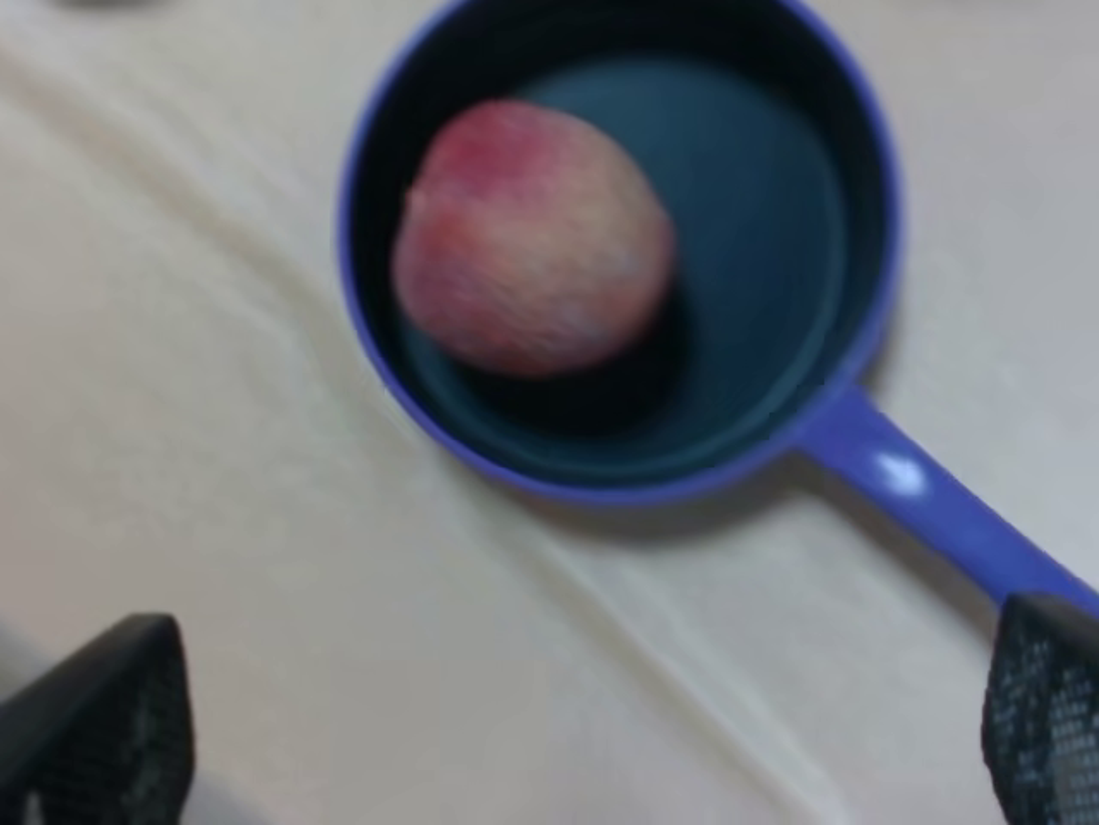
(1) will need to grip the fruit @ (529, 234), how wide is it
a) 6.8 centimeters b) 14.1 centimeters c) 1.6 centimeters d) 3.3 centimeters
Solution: a) 6.8 centimeters
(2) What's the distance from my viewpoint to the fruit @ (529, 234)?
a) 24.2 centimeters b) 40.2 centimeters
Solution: a) 24.2 centimeters
